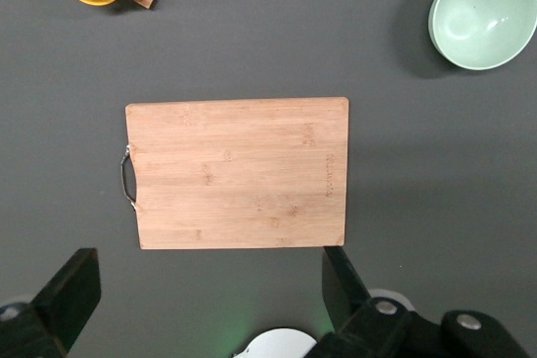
The estimated width of the bamboo cutting board at <243, 172> is 324 millimeters.
A string stretched from the bowl at <484, 16> to the bamboo cutting board at <243, 172> would measure 409 millimeters.
From the lens, the bamboo cutting board at <243, 172> is about 589 millimeters away.
The distance between the camera and the bowl at <484, 16> comes out to 532 millimeters.
